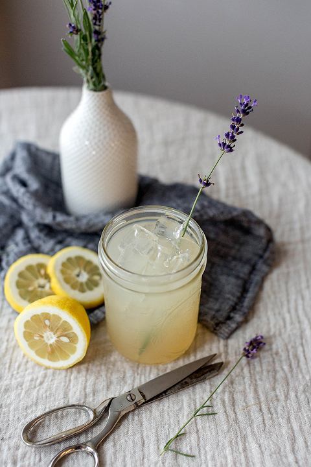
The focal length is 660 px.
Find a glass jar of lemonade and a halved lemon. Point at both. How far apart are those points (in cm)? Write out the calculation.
Glass jar of lemonade: pixel (151, 282), depth ~ 50.7 cm
Halved lemon: pixel (54, 331), depth ~ 54.3 cm
Difference in the image plane ~ 9.2 cm
Depth difference = 54.3 - 50.7 = 3.6 cm
Total distance = sqrt(difference in the image plane**2 + depth difference**2) = sqrt(9.2**2 + 3.6**2) = 9.9 cm
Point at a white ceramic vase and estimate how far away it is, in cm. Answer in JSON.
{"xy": [98, 155], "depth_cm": 63.7}
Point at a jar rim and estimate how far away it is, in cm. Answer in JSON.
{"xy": [145, 277], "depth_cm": 50.4}
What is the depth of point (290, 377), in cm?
55.8
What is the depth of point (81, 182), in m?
0.656
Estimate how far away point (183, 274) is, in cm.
51.4
